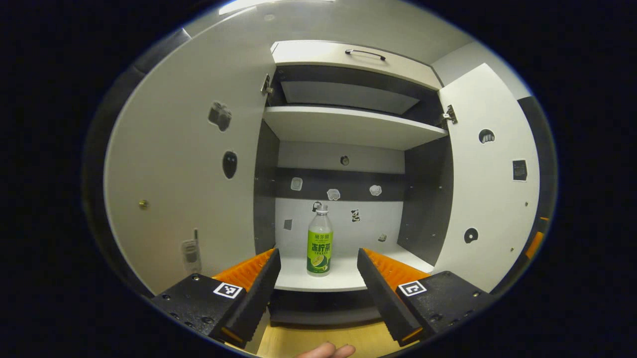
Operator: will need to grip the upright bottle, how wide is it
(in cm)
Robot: 5.7
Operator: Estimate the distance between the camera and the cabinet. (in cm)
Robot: 37.5
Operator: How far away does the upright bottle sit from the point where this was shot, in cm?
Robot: 33.6
